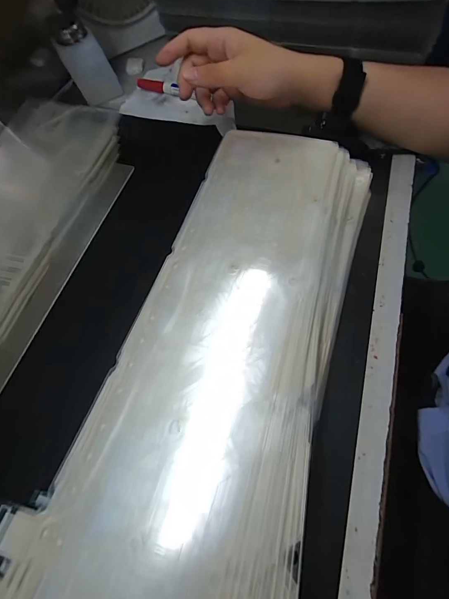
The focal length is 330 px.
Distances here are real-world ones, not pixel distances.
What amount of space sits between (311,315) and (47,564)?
227 mm

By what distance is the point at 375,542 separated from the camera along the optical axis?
0.858 feet

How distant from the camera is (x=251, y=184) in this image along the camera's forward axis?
32.1 cm

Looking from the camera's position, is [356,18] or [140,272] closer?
[356,18]

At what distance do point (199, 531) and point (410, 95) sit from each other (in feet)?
1.388

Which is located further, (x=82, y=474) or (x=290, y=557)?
(x=82, y=474)

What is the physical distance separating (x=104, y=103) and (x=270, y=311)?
0.413 metres

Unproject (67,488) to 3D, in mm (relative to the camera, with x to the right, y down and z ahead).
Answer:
(-99, 118, 268)

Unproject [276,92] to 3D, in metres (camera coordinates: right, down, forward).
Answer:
(0.054, -0.214, 0.299)

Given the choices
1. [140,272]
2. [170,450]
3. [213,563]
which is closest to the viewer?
[213,563]

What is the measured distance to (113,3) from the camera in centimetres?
45.8

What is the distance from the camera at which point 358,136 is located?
0.342 m

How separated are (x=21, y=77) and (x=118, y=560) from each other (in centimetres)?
62.7

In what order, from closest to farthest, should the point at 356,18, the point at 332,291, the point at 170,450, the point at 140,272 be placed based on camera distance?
the point at 170,450 → the point at 332,291 → the point at 356,18 → the point at 140,272

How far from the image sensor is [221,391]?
26.2 centimetres

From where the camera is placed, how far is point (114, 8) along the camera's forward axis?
465mm

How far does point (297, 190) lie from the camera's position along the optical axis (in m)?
0.307

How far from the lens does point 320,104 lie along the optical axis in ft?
1.049

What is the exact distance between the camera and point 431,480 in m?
0.399

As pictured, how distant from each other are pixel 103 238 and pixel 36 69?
0.928 ft

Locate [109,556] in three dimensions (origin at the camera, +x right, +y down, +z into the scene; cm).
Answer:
(-6.5, 14.9, 25.0)

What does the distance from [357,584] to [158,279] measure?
26.4cm
